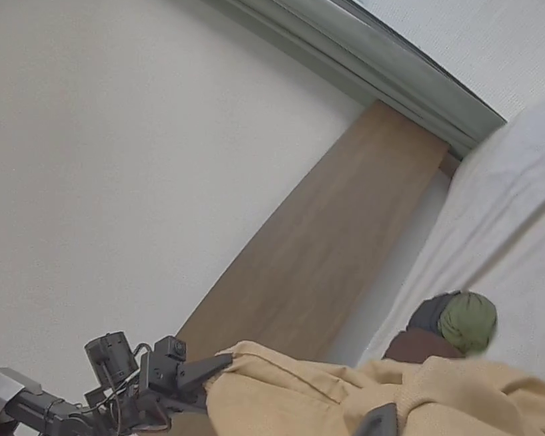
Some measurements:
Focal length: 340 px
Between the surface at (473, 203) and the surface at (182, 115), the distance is 1.11 m.
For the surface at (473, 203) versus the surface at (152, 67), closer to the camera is the surface at (473, 203).
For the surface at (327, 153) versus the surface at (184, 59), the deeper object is the surface at (184, 59).
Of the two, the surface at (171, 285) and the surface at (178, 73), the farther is the surface at (178, 73).
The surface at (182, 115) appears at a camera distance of 1.38 m.
